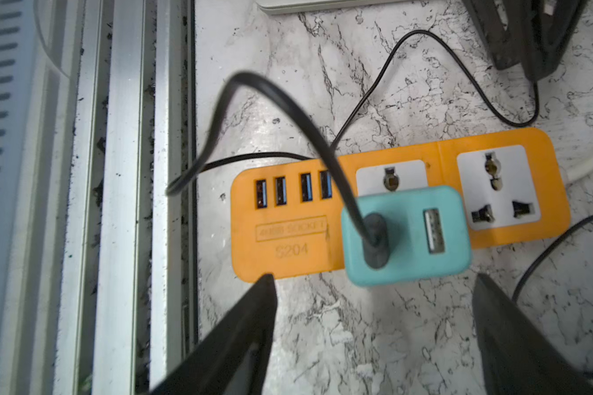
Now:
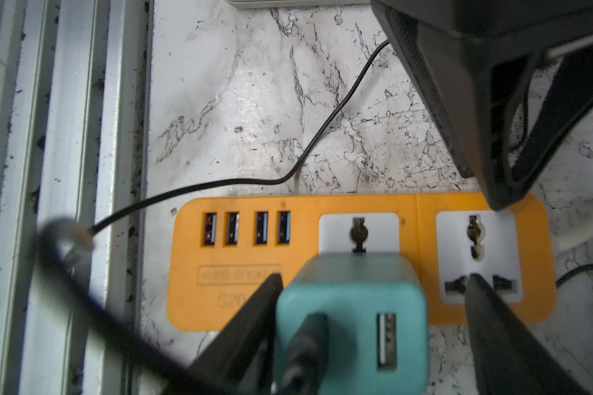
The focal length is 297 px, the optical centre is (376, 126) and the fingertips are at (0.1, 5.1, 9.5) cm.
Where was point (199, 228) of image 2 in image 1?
[252, 194]
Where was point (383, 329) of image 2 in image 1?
[429, 223]
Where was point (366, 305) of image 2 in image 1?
[413, 204]
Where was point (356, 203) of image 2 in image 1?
[386, 155]
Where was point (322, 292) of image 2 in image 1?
[376, 199]
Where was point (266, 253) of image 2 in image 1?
[312, 208]
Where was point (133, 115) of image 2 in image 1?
[180, 115]
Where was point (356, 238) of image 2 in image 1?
[389, 186]
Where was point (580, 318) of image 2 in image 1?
out of view
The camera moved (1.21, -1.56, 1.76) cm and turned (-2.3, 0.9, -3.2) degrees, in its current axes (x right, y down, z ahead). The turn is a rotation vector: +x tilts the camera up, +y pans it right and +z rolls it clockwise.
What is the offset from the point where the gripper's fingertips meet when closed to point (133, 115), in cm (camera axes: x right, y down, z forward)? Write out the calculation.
Same point in image 1: (180, 115)
Lens distortion: small
Corrected for the turn = (180, 115) rotated by (2.3, -0.9, 3.2) degrees = (174, 92)
Disparity in x = 174 - 133 = 41 px
Pixels from centre = 174 - 376 = -202 px
Depth = (focal length * move right - pixels from centre * move ahead) / disparity = (297 * 1.21 - (-202) * 1.76) / 41 = (359.37 - (-355.52)) / 41 = 714.89 / 41 = 17.4 cm
Right of the camera = (x - centre x) * depth / focal length = (133 - 376) * 17.4 / 297 = -14.2 cm
Down from the camera = (y - centre y) * depth / focal length = (115 - 126) * 17.4 / 297 = -0.6 cm
From the fingertips = (right, down, depth) - fingertips = (-14.2, -0.6, 17.4) - (0.1, 5.1, 9.5) = (-14.3, -5.7, 7.9) cm
Between the fingers? no
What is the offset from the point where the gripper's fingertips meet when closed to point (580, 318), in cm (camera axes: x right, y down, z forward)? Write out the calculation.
Same point in image 1: out of view, so can't triangulate
Estimated depth ~ 14.9 cm
Right of the camera ~ 10.3 cm
Down from the camera ~ 9.0 cm
From the fingertips = (right, down, depth) - fingertips = (10.3, 9.0, 14.9) - (0.1, 5.1, 9.5) = (10.2, 3.9, 5.4) cm
Between the fingers? no
